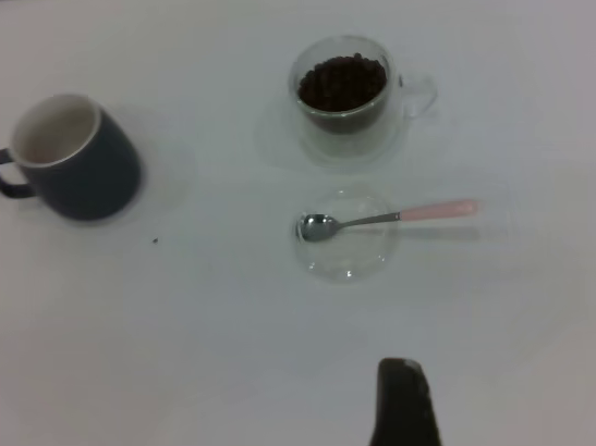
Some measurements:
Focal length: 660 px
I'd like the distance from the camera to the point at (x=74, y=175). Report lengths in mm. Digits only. 538
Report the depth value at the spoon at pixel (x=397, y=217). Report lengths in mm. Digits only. 524
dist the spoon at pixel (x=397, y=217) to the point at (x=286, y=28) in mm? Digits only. 271
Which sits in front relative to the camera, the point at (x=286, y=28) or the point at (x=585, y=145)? point at (x=585, y=145)
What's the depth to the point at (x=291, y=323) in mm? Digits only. 518
